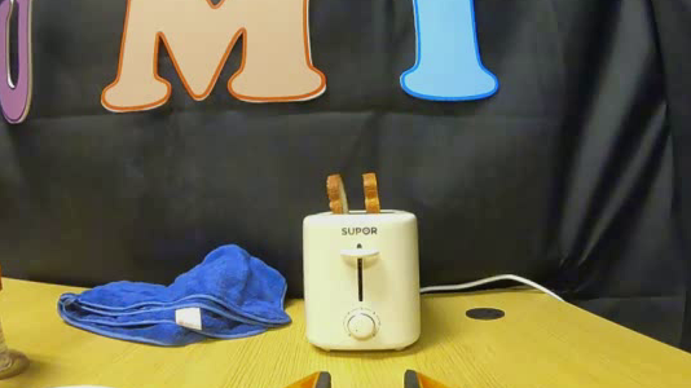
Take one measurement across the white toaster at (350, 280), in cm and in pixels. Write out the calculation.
Physical size ≈ 12.9 cm
Endpoints: (304, 281), (418, 279)
Apparent size = √((418 - 304)² + (281 - 279)²) = 114 px
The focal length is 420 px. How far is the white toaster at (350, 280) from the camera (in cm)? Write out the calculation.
Distance from the camera = focal length × physical size / apparent size = 420 × 12.9 / 114 = 47.5 cm
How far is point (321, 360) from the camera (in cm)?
43.4
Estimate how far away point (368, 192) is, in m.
0.546
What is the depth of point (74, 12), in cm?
56.0
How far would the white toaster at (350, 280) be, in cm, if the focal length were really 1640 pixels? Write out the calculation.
Distance from the camera = focal length × physical size / apparent size = 1640 × 12.9 / 114 = 185.6 cm
